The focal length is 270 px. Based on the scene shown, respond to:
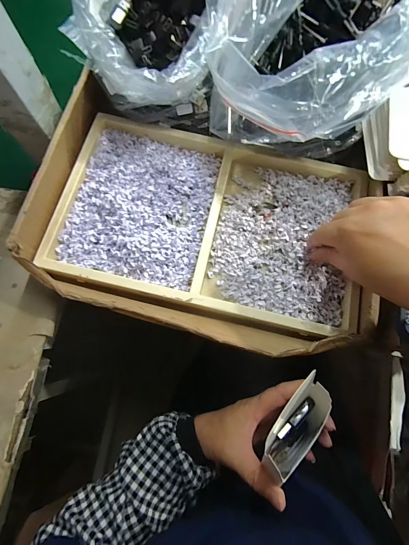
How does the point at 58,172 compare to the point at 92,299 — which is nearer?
the point at 92,299

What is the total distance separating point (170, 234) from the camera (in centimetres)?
29.1

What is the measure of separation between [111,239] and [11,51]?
16.6cm

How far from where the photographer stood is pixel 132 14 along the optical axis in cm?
31.0

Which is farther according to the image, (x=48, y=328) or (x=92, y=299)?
(x=48, y=328)

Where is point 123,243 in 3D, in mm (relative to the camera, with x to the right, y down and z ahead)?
(-82, -30, 272)

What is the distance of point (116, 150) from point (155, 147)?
4.6 cm

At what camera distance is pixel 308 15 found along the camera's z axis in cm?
30.7

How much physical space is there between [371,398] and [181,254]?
24.37 inches

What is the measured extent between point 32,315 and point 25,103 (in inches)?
7.90

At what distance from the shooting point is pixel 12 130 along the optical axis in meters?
0.266

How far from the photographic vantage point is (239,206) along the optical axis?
1.005 feet

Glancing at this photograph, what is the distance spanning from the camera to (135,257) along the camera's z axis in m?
0.272

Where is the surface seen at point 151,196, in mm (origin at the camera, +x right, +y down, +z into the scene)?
(-58, -83, 292)

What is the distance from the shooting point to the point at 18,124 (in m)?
0.262

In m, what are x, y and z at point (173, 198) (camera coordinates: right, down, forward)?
(-0.035, -0.085, 0.307)

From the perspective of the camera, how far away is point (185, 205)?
308mm

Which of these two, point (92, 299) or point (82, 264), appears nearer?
point (92, 299)

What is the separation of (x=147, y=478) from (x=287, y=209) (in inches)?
12.52

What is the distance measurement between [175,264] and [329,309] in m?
0.166

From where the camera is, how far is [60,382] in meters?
0.483
